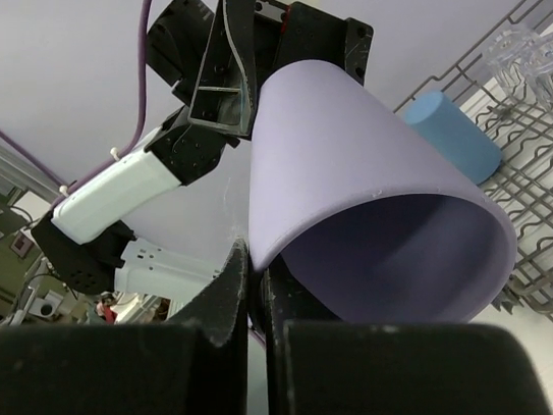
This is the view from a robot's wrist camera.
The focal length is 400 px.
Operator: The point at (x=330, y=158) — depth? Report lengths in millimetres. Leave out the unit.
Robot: 123
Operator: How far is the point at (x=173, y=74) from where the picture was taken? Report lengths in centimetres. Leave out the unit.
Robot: 34.3
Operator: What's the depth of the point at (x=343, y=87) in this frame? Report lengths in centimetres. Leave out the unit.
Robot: 18.4
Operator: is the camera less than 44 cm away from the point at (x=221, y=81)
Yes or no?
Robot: yes
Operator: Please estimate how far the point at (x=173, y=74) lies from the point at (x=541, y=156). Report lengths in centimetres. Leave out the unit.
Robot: 46.7
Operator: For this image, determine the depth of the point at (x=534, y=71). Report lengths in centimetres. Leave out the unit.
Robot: 48.5
